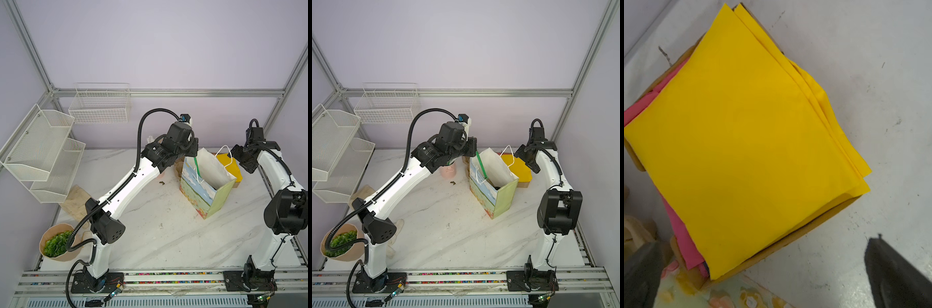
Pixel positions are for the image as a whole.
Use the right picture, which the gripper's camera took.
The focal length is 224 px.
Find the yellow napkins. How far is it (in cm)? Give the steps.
Pixel: (739, 137)
Endpoints: (690, 58), (794, 229)
Apparent size = √((794 − 690)² + (229 − 58)²) = 200 px
True size ≈ 20.0 cm
Depth = focal length × true size / apparent size = 224 × 20.0 / 200 = 22.4 cm
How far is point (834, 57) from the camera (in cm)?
25.1
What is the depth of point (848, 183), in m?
0.193
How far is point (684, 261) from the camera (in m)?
0.252
